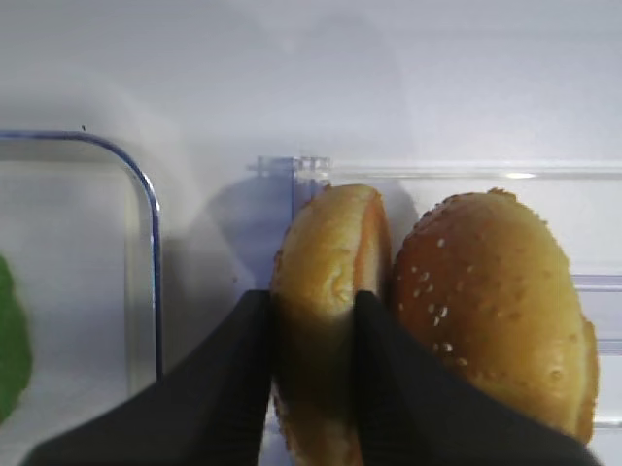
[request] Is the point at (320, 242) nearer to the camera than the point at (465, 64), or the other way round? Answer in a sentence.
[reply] The point at (320, 242) is in front.
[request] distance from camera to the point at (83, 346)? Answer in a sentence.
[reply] The camera is 201 mm from the point at (83, 346).
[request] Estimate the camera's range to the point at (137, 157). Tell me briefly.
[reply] Roughly 195 mm.
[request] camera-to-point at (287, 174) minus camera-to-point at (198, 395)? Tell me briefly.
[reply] 126 mm farther.
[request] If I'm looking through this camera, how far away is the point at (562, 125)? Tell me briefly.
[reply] Roughly 196 mm.
